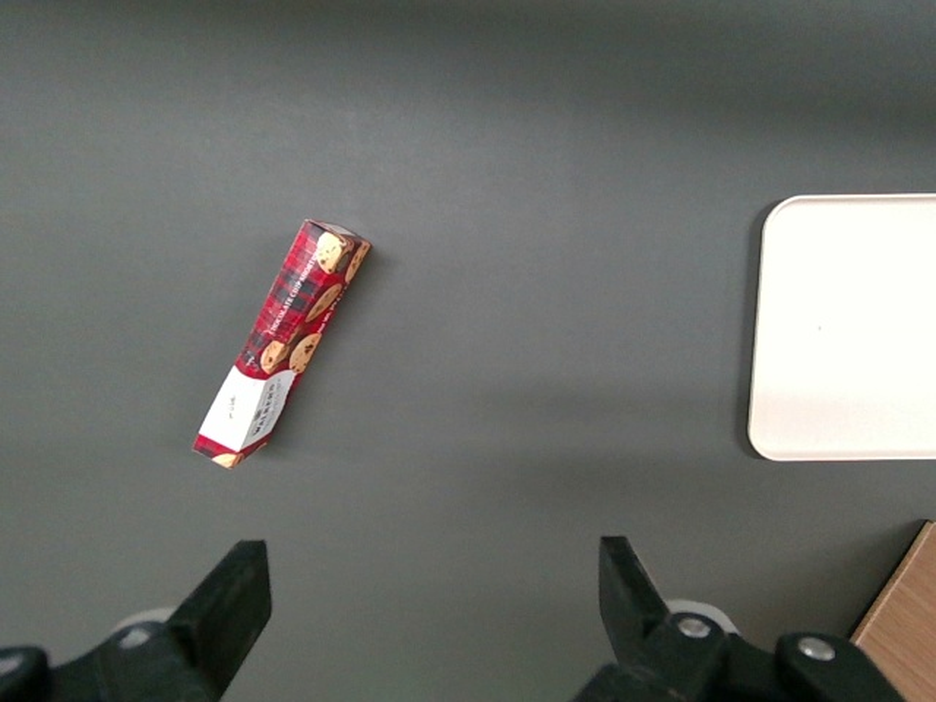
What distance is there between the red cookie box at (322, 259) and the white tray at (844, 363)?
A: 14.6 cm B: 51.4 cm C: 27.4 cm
B
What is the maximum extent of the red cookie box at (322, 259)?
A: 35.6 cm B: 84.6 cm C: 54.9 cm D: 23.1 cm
D
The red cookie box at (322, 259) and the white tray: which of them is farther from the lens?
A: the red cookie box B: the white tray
B
